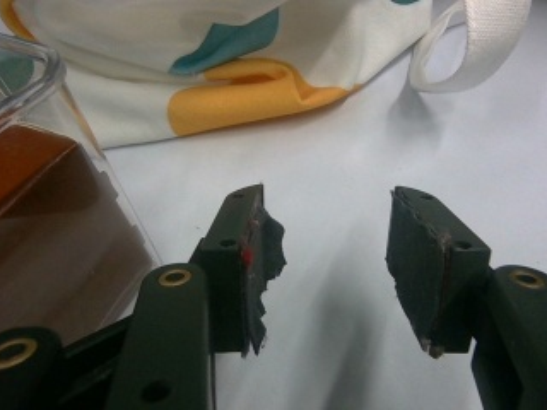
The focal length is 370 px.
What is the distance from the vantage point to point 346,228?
14.0 cm

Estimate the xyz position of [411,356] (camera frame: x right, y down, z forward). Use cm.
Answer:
(4.2, 4.6, 11.0)

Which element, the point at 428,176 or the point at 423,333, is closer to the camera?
the point at 423,333

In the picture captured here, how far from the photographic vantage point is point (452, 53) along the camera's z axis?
208 millimetres

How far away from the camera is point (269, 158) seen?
0.542 ft

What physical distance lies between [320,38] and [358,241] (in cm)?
9.7

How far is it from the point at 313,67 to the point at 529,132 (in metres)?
0.106

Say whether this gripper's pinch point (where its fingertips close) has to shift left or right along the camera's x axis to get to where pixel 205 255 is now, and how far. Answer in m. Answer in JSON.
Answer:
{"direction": "left", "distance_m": 0.029}

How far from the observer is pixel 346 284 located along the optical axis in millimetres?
126

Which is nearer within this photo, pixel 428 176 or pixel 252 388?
pixel 252 388

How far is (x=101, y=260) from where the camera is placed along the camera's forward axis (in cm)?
10.2

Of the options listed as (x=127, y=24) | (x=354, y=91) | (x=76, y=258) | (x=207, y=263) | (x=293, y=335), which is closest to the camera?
(x=207, y=263)

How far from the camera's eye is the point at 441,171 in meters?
0.155

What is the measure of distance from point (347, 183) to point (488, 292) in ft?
0.297

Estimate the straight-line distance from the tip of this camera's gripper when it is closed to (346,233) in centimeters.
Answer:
3.1

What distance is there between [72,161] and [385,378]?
10.1 centimetres

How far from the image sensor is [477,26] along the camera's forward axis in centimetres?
12.5

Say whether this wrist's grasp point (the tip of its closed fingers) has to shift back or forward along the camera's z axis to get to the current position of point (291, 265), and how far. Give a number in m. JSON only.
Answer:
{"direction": "forward", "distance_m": 0.021}

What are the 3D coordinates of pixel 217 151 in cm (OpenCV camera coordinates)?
(-2.5, -2.4, 17.0)

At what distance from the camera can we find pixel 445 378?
10.5 centimetres

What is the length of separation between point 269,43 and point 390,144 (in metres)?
0.073

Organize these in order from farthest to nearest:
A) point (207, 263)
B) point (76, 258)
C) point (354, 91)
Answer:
point (354, 91) > point (76, 258) > point (207, 263)

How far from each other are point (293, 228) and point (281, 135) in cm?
5.3

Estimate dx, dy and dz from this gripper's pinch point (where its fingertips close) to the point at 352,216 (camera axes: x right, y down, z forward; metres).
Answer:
(0.015, 0.002, 0.032)

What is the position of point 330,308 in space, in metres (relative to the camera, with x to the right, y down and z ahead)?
(0.019, 0.034, 0.121)

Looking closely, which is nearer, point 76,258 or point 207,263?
point 207,263

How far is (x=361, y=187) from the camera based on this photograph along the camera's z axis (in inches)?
6.00
